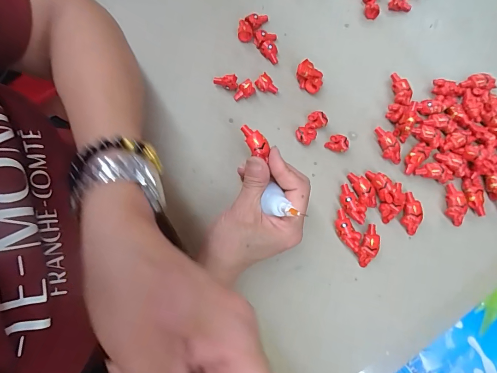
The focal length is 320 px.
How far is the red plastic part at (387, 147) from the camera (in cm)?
33.6
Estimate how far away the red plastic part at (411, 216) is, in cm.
32.4
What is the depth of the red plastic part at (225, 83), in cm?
35.0
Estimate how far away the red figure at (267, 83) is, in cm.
34.9
